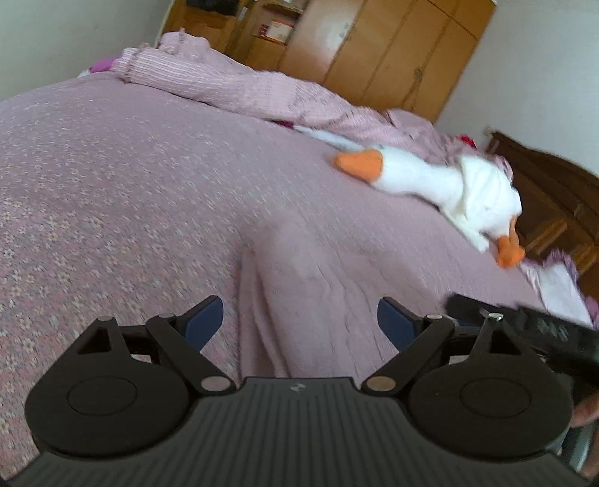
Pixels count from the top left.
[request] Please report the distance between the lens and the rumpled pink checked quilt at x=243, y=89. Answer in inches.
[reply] 27.8 in
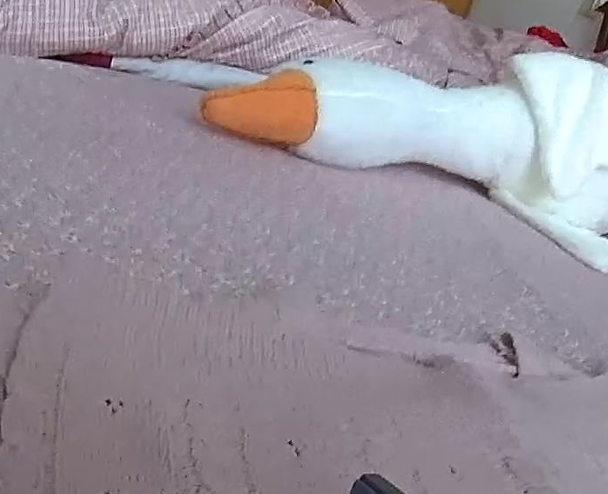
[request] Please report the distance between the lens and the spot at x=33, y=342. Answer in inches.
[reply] 10.2 in
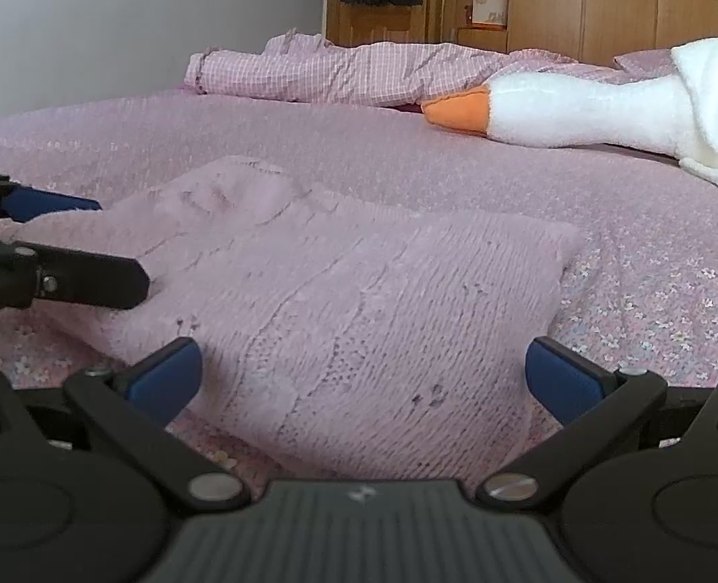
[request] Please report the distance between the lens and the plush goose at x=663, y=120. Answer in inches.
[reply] 26.7 in
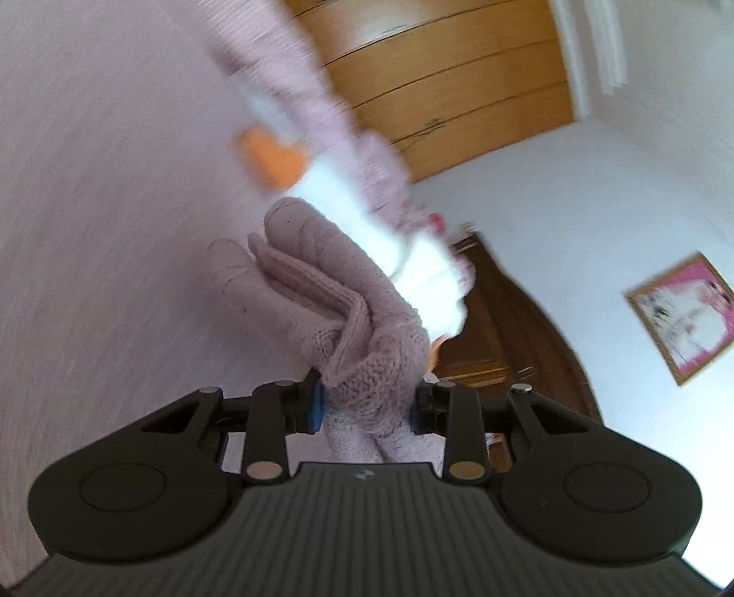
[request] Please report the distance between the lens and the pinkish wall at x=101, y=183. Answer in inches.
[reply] 8.2 in
